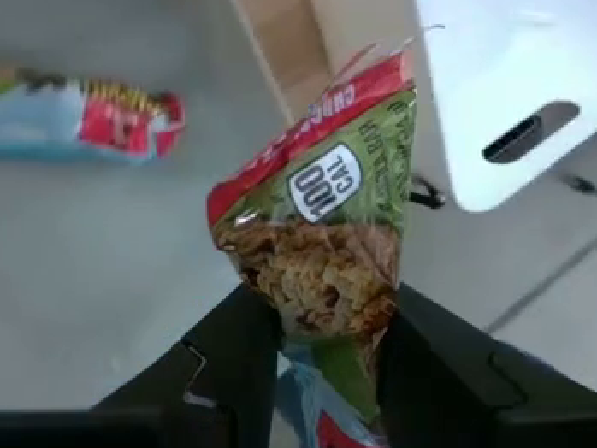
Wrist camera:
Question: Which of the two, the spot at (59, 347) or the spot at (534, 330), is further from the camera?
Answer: the spot at (534, 330)

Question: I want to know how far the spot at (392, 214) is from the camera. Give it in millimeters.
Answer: 88 mm

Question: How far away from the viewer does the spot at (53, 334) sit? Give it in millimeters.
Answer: 222 mm

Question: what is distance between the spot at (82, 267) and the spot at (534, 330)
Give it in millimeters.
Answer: 2048 mm

